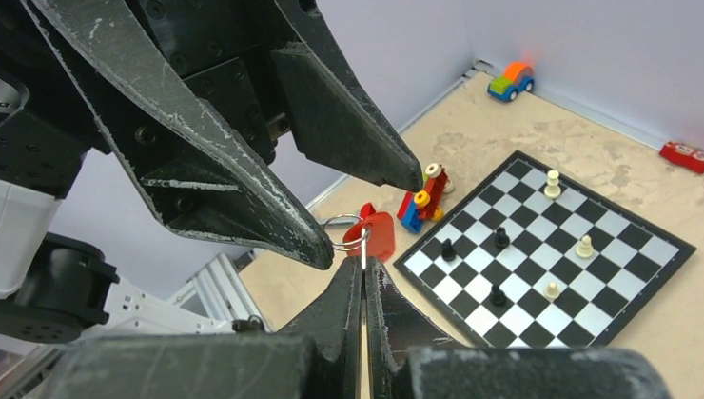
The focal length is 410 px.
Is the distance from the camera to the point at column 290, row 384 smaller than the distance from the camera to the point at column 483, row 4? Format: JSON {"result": true}
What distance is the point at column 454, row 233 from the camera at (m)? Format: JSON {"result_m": 0.706}
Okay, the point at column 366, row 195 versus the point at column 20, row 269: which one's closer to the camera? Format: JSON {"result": "point at column 20, row 269"}
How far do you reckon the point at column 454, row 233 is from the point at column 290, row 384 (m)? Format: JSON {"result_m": 0.699}
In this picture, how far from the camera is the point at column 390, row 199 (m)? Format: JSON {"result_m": 0.829}
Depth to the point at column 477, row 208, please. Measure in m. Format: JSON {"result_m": 0.718}
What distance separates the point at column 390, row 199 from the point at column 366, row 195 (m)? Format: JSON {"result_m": 0.055}
